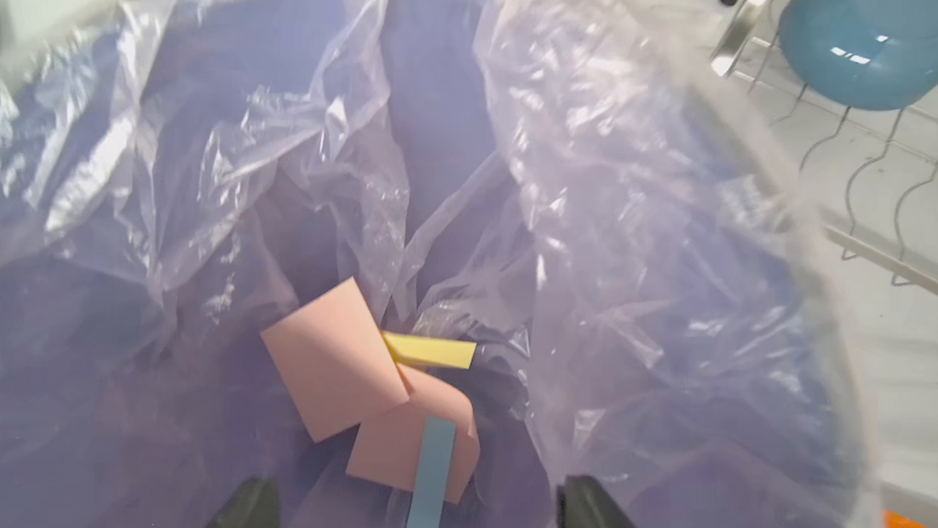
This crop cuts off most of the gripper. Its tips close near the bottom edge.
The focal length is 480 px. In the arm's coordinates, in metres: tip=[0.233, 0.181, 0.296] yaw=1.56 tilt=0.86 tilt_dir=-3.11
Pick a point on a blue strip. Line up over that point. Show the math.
Blue strip: pixel (431, 482)
Going straight down, the gripper lands at: (437, 464)
Error right in the image ≈ -0.003 m
Error up in the image ≈ -0.009 m
Image right, in the arm's axes = (cos(yaw), sin(yaw)) = (cos(1.56), sin(1.56)) = (0.011, 1.000)
Image up, in the arm's axes = (-sin(yaw), cos(yaw)) = (-1.000, 0.011)
Move = error right · image right + error up · image up = -0.003 · (0.011, 1.000) + (-0.009) · (-1.000, 0.011) = (0.009, -0.003) m
Target = tip + move = (0.233, 0.181) + (0.009, -0.003) = (0.242, 0.178) m
Length of the move = √(0.009² + (-0.003)²) = 0.009 m
Lined up to begin with (within 0.02 m)? 0.009 < 0.02, so yes
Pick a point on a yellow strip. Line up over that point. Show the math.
Yellow strip: pixel (433, 350)
Going straight down, the gripper lands at: (437, 464)
Error right in the image ≈ -0.002 m
Error up in the image ≈ 0.057 m
Image right, in the arm's axes = (cos(yaw), sin(yaw)) = (cos(1.56), sin(1.56)) = (0.011, 1.000)
Image up, in the arm's axes = (-sin(yaw), cos(yaw)) = (-1.000, 0.011)
Move = error right · image right + error up · image up = -0.002 · (0.011, 1.000) + 0.057 · (-1.000, 0.011) = (-0.057, -0.001) m
Target = tip + move = (0.233, 0.181) + (-0.057, -0.001) = (0.176, 0.180) m
Length of the move = √((-0.057)² + (-0.001)²) = 0.057 m
Lined up to begin with (within 0.02 m)? 0.057 ≥ 0.02, so no
